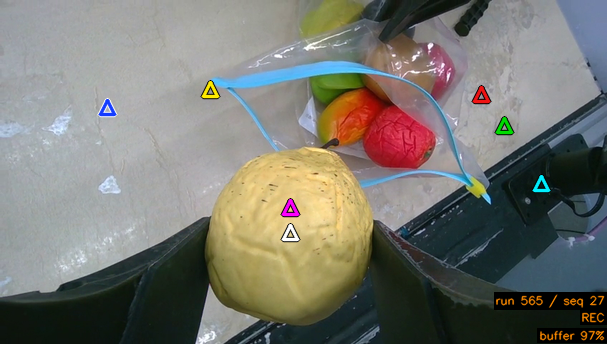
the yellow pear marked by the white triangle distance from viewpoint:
10.8 cm.
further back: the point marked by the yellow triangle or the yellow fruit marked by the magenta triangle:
The point marked by the yellow triangle.
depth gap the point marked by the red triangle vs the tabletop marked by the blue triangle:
16.8 cm.
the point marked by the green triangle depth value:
46.4 cm.
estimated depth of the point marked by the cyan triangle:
44.8 cm.
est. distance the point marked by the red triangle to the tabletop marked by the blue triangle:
48.3 cm.
